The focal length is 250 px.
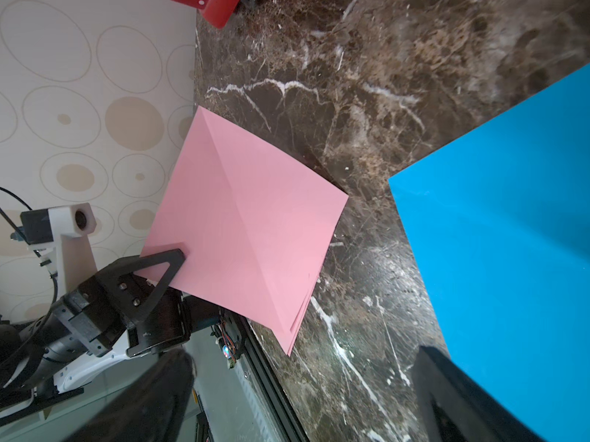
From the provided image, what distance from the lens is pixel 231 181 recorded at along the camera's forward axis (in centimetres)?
24.3

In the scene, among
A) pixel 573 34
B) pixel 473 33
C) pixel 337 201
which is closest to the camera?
pixel 573 34

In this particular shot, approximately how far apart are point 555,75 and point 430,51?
0.204 feet

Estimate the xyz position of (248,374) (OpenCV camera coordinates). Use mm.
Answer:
(-77, 240, 418)

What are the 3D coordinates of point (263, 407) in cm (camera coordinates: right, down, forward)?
(-4.8, 27.0, 38.8)

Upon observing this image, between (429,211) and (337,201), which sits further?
(337,201)

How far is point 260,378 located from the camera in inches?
15.31

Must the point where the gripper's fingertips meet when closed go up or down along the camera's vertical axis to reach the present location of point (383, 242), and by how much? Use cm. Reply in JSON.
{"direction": "up", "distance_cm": 3.5}

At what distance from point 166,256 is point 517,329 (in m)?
0.278

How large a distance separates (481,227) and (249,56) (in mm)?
305

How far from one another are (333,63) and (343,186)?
0.095 meters

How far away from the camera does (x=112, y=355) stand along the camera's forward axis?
13.71 inches

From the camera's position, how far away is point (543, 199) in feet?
0.371

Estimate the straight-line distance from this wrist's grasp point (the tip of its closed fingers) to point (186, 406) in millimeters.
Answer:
49

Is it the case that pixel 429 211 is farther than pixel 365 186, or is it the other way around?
pixel 365 186

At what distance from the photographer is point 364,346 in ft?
0.692

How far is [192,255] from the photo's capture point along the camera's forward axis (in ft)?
0.874

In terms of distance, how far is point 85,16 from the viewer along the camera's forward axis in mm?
417

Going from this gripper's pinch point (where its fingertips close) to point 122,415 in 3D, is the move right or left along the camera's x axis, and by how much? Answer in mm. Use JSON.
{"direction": "left", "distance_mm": 47}

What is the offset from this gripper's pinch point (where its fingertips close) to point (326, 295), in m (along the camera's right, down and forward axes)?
(0.029, 0.018, 0.147)

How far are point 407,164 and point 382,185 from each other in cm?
2.2

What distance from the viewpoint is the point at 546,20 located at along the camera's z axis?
0.106m

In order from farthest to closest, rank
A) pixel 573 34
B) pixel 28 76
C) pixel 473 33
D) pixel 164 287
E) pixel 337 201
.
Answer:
pixel 28 76, pixel 164 287, pixel 337 201, pixel 473 33, pixel 573 34

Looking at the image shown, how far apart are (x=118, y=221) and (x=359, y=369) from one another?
24.92 inches

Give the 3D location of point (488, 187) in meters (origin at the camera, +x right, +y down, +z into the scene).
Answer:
(0.103, -0.017, 0.130)

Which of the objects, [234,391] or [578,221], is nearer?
[578,221]

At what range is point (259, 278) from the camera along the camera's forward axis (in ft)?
0.888
